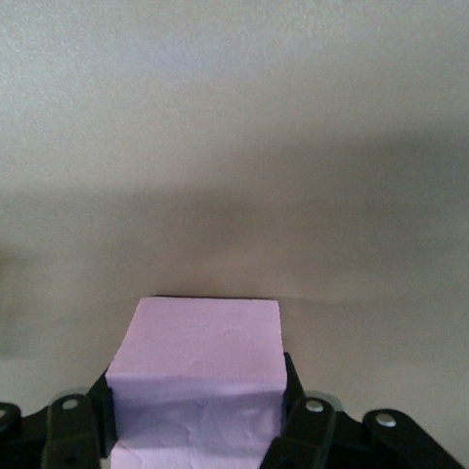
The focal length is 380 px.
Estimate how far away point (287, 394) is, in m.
0.12
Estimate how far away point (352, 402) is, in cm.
19.5
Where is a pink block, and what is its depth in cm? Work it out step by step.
Position in the image: (195, 376)
Edges: (108, 383), (285, 383)
Apparent size = 285 - 108 = 177 px
Real size: about 5.8 cm
Depth = focal length * real size / apparent size = 380 * 5.8 / 177 = 12.5 cm
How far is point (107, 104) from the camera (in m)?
0.15
